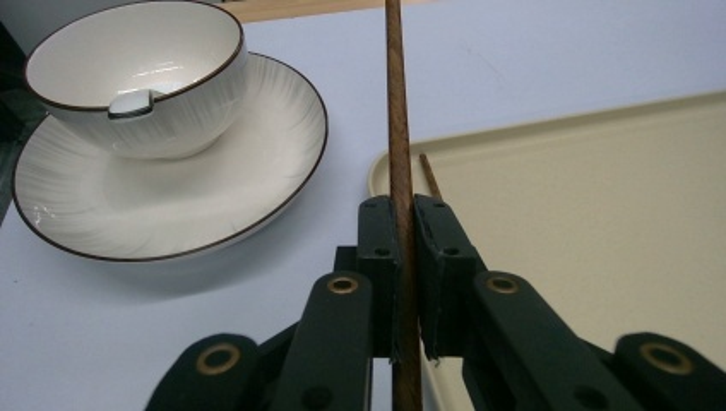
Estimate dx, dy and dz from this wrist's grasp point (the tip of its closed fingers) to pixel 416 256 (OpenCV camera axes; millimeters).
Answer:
(3, 5, -24)

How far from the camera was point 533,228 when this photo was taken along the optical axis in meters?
0.22

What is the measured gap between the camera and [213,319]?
19.0 cm

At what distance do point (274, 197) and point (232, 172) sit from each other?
4.0 centimetres

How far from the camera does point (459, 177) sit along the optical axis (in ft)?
0.81

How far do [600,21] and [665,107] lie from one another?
147mm

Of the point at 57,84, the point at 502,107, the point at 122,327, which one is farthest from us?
the point at 502,107

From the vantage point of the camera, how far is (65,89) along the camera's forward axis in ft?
0.71

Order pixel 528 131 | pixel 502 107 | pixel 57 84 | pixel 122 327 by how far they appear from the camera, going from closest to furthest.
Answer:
pixel 122 327, pixel 57 84, pixel 528 131, pixel 502 107

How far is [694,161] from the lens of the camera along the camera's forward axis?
25.7 centimetres

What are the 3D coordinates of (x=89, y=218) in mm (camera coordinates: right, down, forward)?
(-159, 7, 215)

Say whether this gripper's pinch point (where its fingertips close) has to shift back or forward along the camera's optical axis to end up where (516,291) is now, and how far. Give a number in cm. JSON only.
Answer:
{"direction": "back", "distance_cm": 4.6}

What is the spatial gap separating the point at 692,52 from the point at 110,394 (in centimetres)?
51.0

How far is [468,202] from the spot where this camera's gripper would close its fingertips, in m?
0.13

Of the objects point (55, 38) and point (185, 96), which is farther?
point (55, 38)

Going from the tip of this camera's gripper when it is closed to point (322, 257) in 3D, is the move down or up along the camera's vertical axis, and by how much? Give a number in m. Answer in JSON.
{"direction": "down", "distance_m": 0.022}

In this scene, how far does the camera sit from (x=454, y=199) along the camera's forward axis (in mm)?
235

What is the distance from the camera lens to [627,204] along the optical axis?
0.23 m

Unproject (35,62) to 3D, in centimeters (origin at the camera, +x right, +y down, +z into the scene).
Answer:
(-18.3, -8.0, 20.5)

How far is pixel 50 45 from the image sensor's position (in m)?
0.22

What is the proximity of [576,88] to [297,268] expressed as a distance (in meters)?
0.27

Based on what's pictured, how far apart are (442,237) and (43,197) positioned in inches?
9.37

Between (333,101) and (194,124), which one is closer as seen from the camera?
(194,124)

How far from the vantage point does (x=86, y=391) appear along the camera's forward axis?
169 millimetres

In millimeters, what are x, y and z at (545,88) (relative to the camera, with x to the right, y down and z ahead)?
(152, -98, 308)

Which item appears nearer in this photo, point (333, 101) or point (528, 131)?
point (528, 131)

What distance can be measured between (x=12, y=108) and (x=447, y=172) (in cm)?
158.4
